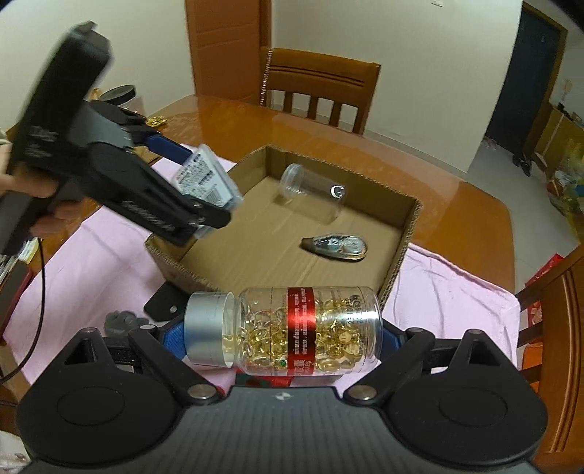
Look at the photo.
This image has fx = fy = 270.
For this image, determine the depth of the grey toy seen at (x=122, y=321). I need it in centimeters. Digits only. 26.0
length the correction tape seen at (x=336, y=246) please
I need it in centimeters. Digits only. 8.7
From this vantage point, how far off is the pink cloth seen at (x=456, y=292), in centimeters? Digits only. 32.5
